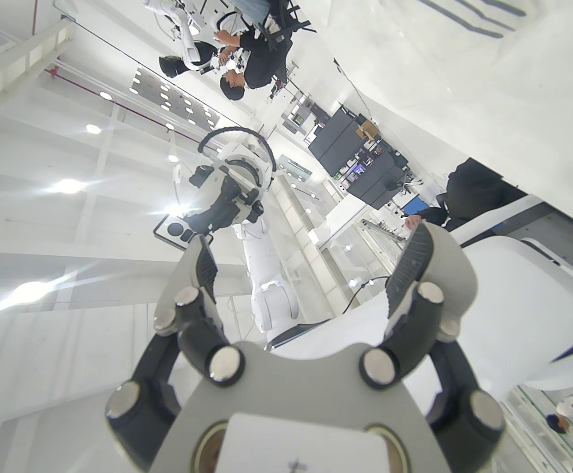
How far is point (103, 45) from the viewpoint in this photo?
4687 millimetres

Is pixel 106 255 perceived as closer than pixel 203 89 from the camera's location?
Yes

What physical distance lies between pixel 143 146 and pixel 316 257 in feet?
18.178

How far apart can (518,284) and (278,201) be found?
679.1 cm

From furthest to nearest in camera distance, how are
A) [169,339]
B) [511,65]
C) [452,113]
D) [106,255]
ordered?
[106,255] > [452,113] > [511,65] > [169,339]

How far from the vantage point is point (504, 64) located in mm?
102

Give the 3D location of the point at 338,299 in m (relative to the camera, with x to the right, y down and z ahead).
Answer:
(1.530, 1.758, 5.760)

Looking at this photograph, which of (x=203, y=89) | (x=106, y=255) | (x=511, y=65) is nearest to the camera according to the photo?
(x=511, y=65)

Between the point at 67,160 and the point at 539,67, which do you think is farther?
the point at 67,160

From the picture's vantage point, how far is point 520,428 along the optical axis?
2.572 meters

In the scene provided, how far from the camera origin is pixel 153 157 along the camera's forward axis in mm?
5393

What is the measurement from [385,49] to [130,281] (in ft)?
16.890

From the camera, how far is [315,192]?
6.988 metres

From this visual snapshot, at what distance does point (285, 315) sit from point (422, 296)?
55.2 cm

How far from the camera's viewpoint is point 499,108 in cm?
13.3

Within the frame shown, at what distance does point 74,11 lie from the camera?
4.157m

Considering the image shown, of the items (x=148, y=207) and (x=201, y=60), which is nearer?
(x=201, y=60)

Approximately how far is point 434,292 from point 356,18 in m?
0.277

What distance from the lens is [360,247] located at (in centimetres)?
659.8

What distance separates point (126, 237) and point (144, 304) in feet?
4.380

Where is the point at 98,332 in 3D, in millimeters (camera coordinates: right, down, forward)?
(-3037, 1542, 3723)

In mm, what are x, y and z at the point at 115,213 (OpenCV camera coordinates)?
(-3409, -497, 4361)

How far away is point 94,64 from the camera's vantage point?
16.370 ft
